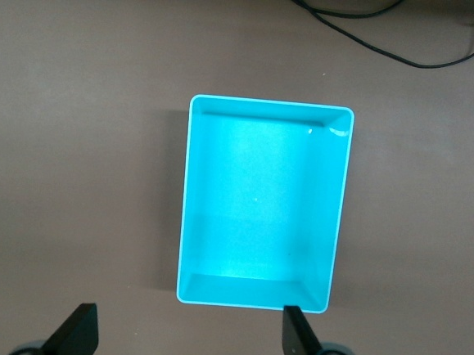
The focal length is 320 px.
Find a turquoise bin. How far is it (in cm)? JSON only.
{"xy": [265, 172], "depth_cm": 57.0}
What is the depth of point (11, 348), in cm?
61.8
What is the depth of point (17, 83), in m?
0.555
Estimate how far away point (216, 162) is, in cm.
56.9
